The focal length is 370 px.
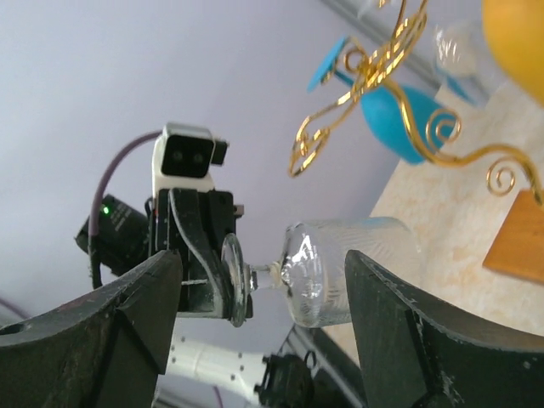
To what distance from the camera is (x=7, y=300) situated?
0.770 metres

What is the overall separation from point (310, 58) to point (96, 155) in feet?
1.783

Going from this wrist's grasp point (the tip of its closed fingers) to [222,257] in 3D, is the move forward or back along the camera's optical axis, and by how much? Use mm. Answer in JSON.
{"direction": "forward", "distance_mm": 117}

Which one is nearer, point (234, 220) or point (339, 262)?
point (339, 262)

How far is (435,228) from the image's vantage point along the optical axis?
0.647 m

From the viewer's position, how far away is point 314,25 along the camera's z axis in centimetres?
88.8

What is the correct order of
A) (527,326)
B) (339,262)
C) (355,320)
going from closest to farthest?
(355,320) < (339,262) < (527,326)

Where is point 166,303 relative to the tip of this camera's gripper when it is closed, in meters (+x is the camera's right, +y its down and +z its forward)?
(-0.032, 0.012, -0.024)

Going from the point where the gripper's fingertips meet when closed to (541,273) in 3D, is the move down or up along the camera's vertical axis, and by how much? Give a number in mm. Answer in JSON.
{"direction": "down", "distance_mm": 57}

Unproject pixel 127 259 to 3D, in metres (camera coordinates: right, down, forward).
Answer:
(-0.140, 0.054, 0.352)

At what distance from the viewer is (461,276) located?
539 millimetres

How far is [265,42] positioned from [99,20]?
0.365 meters

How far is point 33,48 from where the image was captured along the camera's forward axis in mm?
760

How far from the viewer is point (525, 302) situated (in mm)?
432

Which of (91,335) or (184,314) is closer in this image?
(91,335)

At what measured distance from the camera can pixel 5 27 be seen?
0.747 metres

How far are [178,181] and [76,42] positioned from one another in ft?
2.142

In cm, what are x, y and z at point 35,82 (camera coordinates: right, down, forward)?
(-49.8, -25.6, 76.4)

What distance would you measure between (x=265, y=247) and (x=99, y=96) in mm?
503

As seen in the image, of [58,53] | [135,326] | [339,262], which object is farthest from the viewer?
[58,53]

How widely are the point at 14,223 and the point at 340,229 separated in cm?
79.7

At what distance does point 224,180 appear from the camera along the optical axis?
85.9 centimetres

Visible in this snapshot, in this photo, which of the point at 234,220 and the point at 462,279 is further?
the point at 462,279

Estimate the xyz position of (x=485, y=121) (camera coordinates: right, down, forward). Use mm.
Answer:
(398, -154, 682)

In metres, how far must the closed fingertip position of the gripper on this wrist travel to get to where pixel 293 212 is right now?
0.753

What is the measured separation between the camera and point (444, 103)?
85.2cm

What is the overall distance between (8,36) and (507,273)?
98.8 cm
